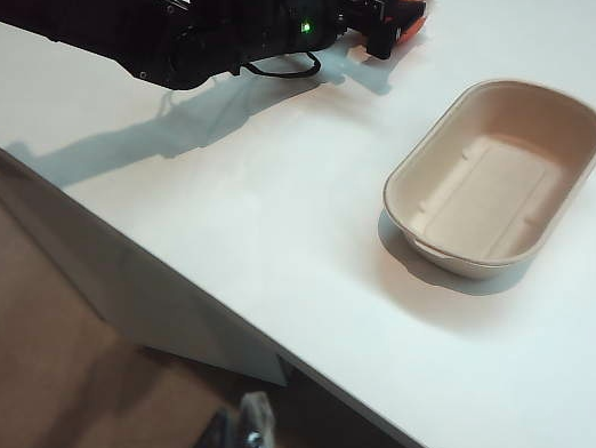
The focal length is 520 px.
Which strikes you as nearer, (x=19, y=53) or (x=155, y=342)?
(x=19, y=53)

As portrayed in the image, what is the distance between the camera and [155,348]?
115.7cm

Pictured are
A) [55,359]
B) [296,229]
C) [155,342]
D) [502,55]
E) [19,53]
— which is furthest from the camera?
[55,359]

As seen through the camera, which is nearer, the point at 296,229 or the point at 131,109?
the point at 296,229

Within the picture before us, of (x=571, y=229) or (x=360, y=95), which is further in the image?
(x=360, y=95)

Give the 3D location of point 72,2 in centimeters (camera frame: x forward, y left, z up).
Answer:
(32.7, 14.4, 14.1)

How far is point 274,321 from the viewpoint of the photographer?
1.231 ft

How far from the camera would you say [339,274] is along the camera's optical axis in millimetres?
394

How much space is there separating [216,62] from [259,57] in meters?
0.05

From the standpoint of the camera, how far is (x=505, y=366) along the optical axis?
342 millimetres

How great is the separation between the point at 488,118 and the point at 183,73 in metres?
0.26

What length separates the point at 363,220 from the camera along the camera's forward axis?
422 millimetres

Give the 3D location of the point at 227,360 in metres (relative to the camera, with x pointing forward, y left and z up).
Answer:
(1.057, 0.143, -0.277)

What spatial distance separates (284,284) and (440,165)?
16.1 centimetres

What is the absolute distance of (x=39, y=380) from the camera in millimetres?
1169

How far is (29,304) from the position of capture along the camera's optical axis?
1.29 m

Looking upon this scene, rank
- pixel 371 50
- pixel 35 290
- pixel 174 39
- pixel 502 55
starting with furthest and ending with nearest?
1. pixel 35 290
2. pixel 502 55
3. pixel 371 50
4. pixel 174 39

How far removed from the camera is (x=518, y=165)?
0.44 m

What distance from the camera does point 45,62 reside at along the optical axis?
60.5cm

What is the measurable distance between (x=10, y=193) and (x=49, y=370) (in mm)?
597

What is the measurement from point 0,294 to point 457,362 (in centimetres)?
130.6

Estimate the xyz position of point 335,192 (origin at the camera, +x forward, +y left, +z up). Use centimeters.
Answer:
(44.3, -3.2, 2.7)

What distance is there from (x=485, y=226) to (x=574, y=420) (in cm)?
14.6
